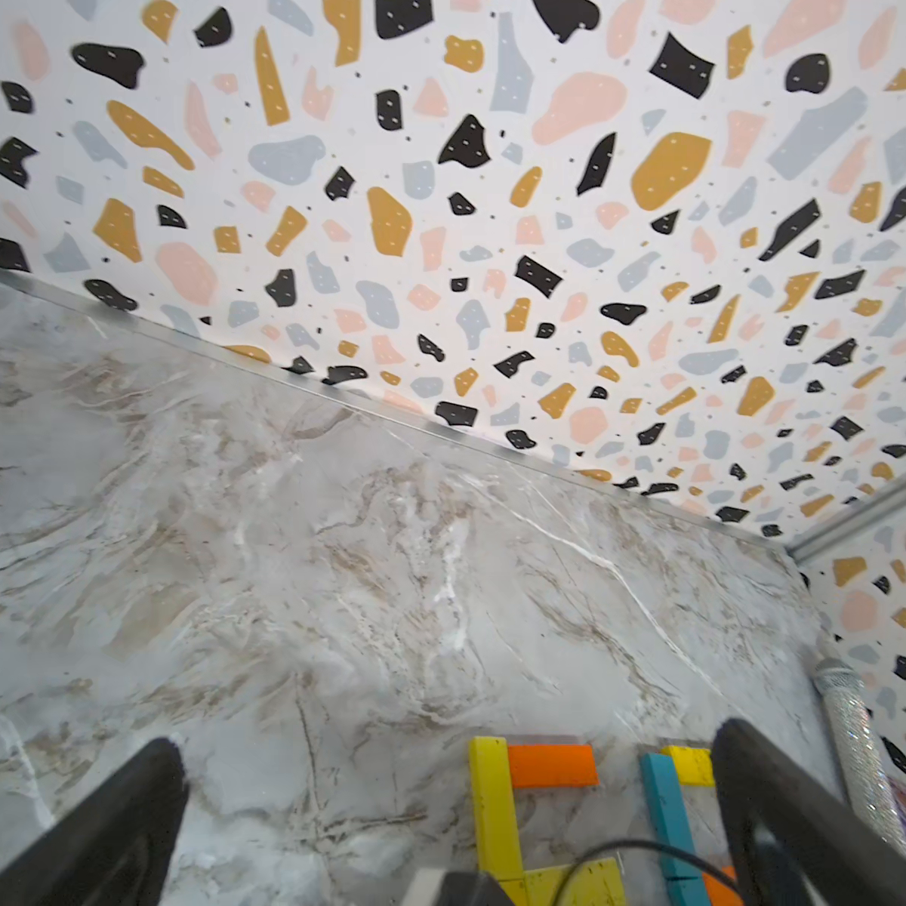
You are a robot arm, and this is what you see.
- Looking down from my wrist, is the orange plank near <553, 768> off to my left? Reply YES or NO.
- NO
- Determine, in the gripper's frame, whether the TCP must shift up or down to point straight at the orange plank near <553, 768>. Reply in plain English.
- It's down.
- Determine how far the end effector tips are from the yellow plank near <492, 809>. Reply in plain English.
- About 13.7 in from the yellow plank near <492, 809>.
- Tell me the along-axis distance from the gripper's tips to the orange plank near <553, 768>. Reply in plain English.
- That'd be 8.4 in.
